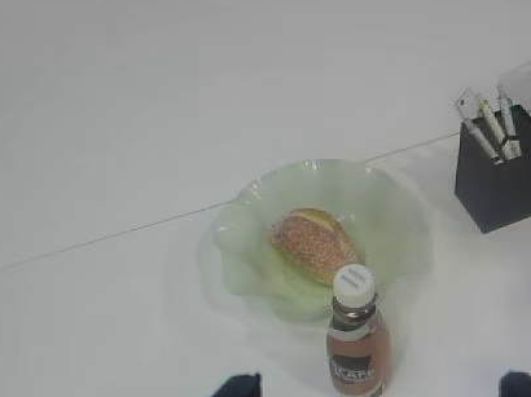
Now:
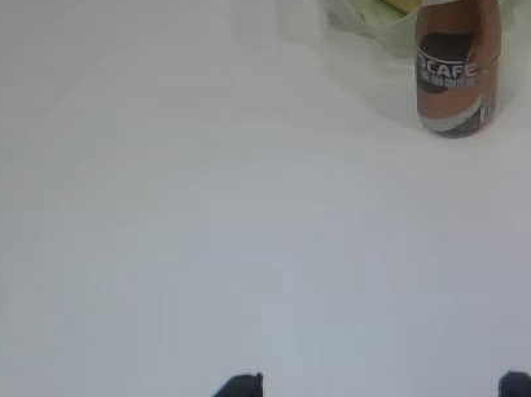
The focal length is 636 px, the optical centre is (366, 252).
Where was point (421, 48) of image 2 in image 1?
[333, 360]
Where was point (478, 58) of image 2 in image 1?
[376, 365]
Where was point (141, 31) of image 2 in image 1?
[83, 309]
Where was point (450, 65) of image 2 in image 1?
[356, 372]
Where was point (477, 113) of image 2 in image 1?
[379, 388]
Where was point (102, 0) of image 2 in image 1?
[39, 275]
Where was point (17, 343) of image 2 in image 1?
out of view
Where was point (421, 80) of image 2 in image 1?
[335, 375]
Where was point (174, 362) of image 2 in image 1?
out of view
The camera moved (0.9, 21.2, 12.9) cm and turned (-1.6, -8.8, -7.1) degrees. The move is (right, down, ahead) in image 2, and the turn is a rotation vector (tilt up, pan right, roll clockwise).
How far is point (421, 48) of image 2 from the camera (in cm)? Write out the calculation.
In image 1: (333, 360)
Lens distortion: small
Corrected for the turn = (333, 360) rotated by (1.6, 8.8, 7.1) degrees = (419, 343)
Parallax in y = 343 − 48 = 295 px
Pixels from centre = 343 − 252 = 91 px
Depth = (focal length × move down − pixels from centre × move ahead) ÷ parallax = (636 × 21.2 − 91 × 12.9) ÷ 295 = (13483.2 − 1173.9) ÷ 295 = 12309.3 ÷ 295 = 41.7 cm
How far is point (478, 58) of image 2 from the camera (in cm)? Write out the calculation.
In image 1: (376, 365)
Lens distortion: small
Corrected for the turn = (376, 365) rotated by (1.6, 8.8, 7.1) degrees = (461, 355)
Parallax in y = 355 − 58 = 297 px
Pixels from centre = 355 − 252 = 103 px
Depth = (focal length × move down − pixels from centre × move ahead) ÷ parallax = (636 × 21.2 − 103 × 12.9) ÷ 297 = (13483.2 − 1328.7) ÷ 297 = 12154.5 ÷ 297 = 40.9 cm
